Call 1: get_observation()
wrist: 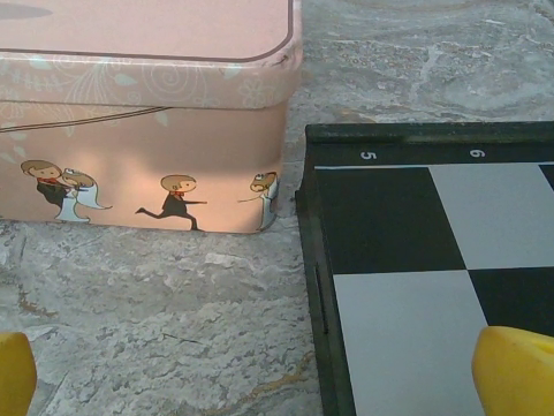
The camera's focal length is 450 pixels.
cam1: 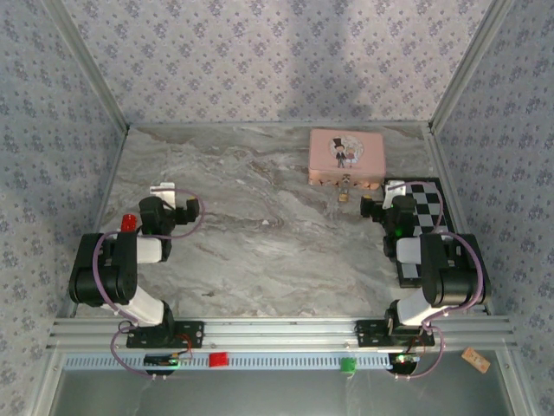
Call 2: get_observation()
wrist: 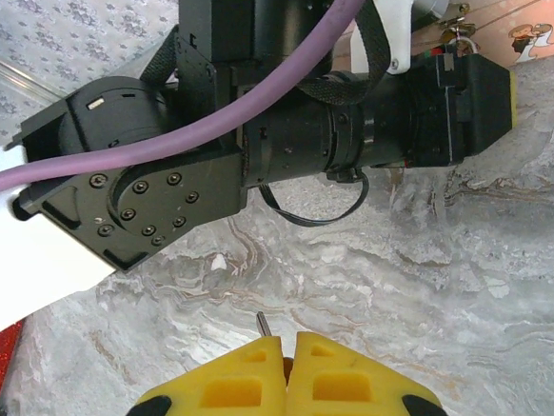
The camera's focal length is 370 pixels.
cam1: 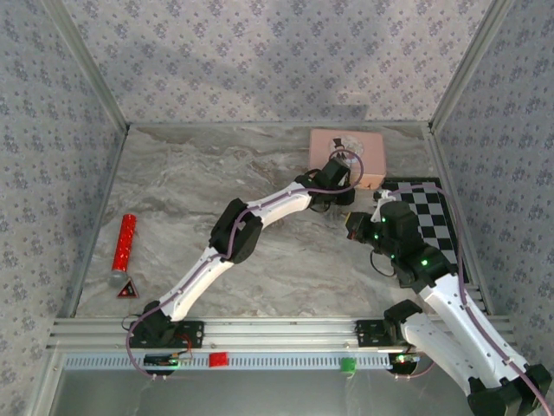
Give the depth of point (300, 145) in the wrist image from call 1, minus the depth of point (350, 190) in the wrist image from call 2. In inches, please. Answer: -4.5 inches
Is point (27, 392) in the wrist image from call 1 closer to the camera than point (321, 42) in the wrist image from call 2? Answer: yes
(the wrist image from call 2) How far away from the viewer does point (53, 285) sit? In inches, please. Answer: 6.2 inches
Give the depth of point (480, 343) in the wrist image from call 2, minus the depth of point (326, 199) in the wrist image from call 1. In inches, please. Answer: 3.4 inches
